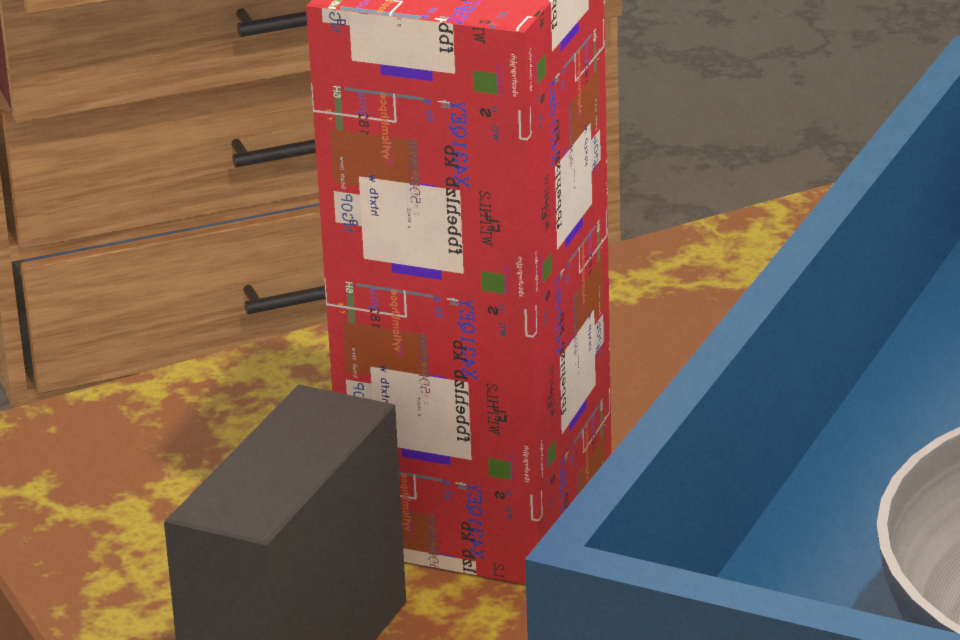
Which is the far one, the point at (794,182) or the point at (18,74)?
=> The point at (794,182) is the more distant one.
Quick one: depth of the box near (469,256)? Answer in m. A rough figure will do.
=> I'd say 0.9 m.
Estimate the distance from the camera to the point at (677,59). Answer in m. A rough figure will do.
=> Somewhere near 3.0 m.
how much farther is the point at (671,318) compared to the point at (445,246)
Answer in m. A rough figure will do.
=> 0.2 m behind.
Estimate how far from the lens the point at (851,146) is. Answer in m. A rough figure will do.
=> About 2.8 m.
